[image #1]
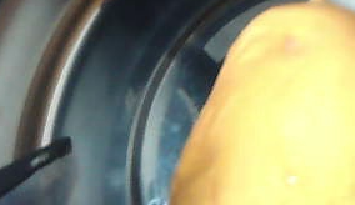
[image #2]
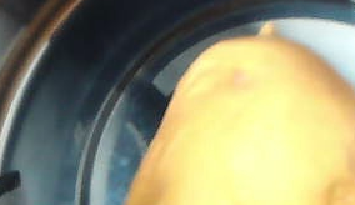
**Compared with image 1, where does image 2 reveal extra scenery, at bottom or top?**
Top

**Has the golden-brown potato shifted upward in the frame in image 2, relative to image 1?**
No

